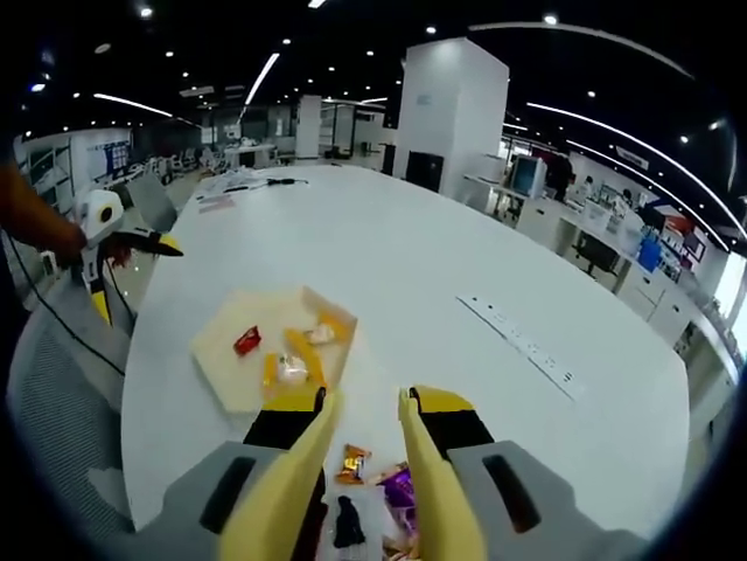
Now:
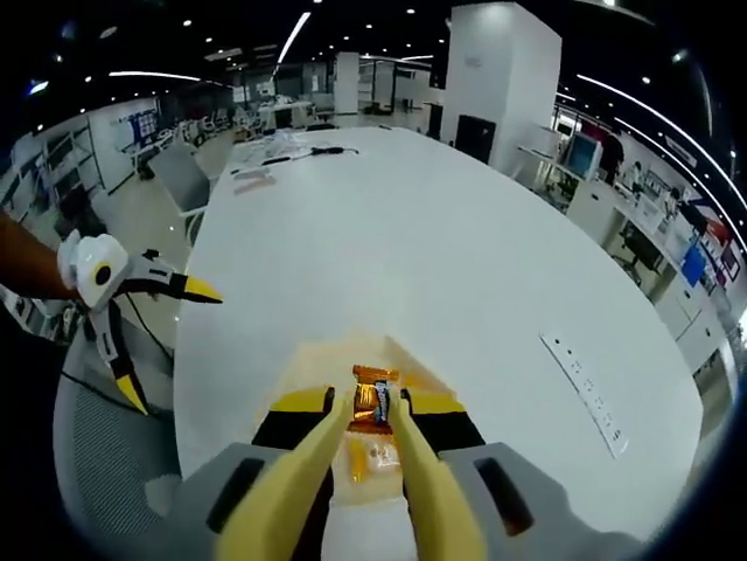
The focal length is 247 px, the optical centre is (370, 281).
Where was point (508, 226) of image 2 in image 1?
[435, 228]
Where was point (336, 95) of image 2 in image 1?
[298, 138]
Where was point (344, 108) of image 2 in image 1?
[305, 151]
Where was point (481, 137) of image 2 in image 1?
[430, 171]
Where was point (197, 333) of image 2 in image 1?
[160, 302]
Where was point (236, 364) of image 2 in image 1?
[187, 319]
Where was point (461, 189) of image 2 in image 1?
[395, 206]
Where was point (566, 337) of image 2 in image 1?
[489, 299]
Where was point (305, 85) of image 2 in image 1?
[269, 129]
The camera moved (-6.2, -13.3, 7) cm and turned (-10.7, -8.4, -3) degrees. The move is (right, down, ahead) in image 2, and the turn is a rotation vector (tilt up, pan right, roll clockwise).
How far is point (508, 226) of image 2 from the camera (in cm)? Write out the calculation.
Same point in image 1: (435, 228)
Lens distortion: too large to triangulate
Depth by eye ≈ 59.6 cm
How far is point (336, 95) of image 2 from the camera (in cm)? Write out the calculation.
Same point in image 1: (298, 138)
Lens distortion: too large to triangulate
Depth by eye ≈ 477.7 cm
